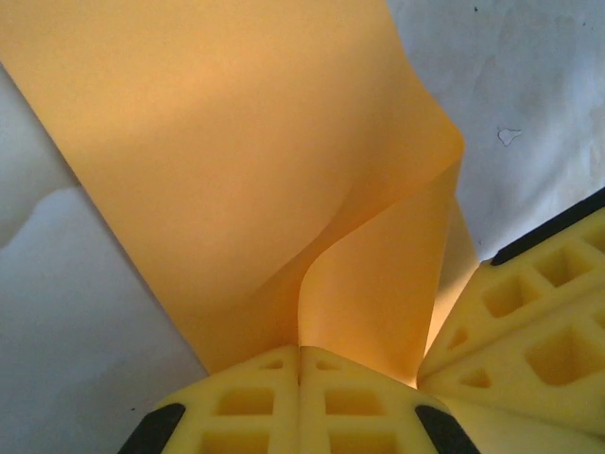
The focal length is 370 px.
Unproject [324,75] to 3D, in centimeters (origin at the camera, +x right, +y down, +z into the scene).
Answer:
(0.8, -4.2, 9.9)

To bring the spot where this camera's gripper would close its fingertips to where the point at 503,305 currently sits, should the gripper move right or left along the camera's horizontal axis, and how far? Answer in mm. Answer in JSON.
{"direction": "right", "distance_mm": 47}

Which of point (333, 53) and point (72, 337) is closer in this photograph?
point (72, 337)

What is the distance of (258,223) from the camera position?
90 millimetres

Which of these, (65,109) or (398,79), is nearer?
(65,109)

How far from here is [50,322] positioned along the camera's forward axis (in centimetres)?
6.9

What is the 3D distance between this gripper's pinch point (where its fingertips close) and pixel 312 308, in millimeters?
15

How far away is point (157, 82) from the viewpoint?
0.078 metres

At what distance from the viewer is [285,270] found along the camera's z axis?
0.307 ft

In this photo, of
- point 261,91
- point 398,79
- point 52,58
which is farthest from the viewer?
point 398,79

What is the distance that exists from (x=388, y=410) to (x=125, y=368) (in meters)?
0.052

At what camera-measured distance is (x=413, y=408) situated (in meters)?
0.064

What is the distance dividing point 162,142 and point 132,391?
52 millimetres

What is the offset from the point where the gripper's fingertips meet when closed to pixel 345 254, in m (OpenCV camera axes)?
(0.013, -0.027, 0.010)

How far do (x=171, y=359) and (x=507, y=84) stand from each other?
0.153m

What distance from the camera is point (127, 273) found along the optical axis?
0.075 metres

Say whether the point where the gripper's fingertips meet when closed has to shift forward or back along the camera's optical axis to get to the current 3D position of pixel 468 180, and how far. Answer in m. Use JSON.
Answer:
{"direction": "forward", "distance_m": 0.039}

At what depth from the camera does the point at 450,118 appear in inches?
4.99

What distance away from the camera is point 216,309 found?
3.34 inches

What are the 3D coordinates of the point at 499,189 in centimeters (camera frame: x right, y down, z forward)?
(7.8, -1.6, 14.2)

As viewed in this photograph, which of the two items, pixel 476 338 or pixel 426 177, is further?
pixel 426 177

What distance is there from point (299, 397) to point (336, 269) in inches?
1.63

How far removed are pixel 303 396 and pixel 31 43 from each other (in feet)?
0.265

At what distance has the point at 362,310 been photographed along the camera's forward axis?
10.7 centimetres

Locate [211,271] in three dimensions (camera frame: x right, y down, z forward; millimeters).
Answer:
(-19, 9, 84)

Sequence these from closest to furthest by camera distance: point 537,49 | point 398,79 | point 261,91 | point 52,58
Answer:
point 52,58, point 261,91, point 398,79, point 537,49

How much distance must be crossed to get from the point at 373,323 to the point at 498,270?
0.123 ft
